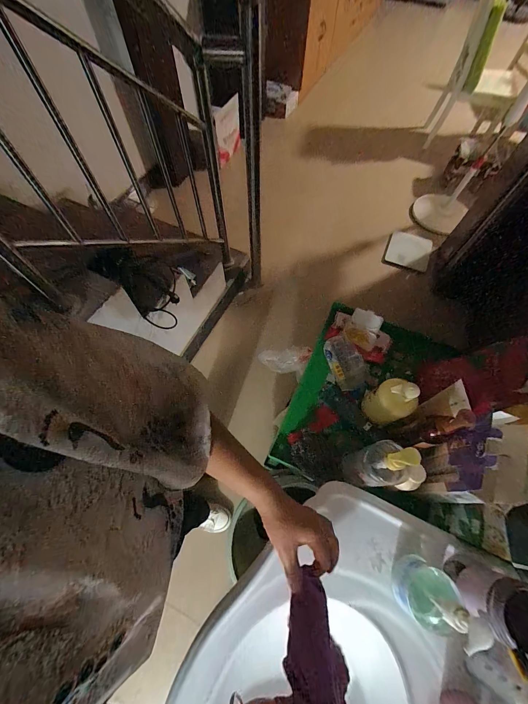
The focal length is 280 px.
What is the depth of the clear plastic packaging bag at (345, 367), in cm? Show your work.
Endpoints: (335, 336), (362, 390)
True size ≈ 16.5 cm
Size in the image = √((362 − 335)² + (390 − 336)²) = 60 px
Distance from the camera = focal length × true size ÷ size in the image = 280 × 16.5 ÷ 60 = 77.0 cm
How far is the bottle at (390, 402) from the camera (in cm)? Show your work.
Endpoints: (361, 402), (418, 402)
True size ≈ 13.1 cm
Size in the image = 418 − 361 = 57 px
Distance from the camera = focal length × true size ÷ size in the image = 280 × 13.1 ÷ 57 = 64.4 cm
